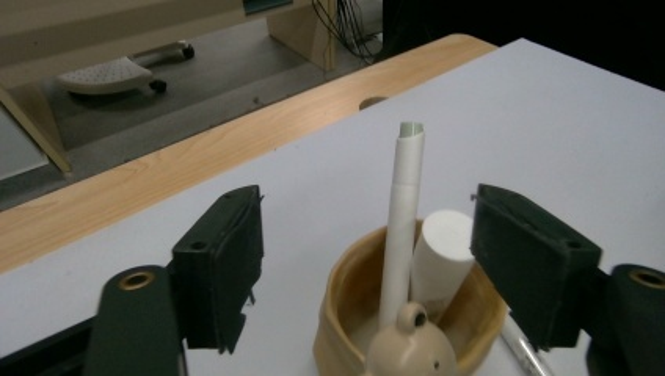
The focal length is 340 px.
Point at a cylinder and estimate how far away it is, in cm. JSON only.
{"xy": [441, 259], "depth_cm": 13.0}
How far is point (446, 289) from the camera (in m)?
0.143
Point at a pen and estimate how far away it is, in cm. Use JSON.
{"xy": [403, 227], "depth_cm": 15.0}
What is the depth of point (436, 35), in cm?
137.7
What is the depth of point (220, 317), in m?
0.069
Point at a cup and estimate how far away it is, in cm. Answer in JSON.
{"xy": [408, 312], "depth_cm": 10.3}
